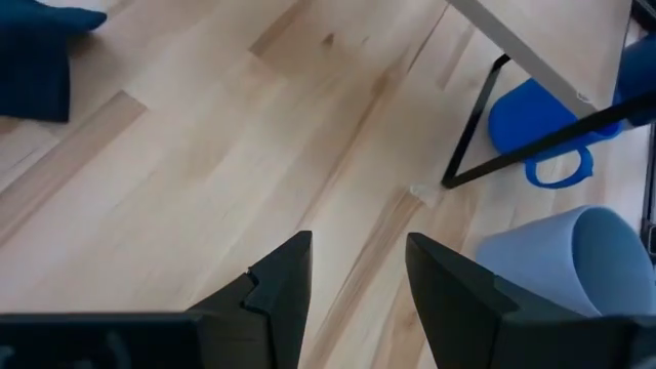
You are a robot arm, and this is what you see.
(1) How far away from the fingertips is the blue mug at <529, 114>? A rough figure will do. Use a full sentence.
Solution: The separation between the fingertips and the blue mug at <529, 114> measures 11 inches.
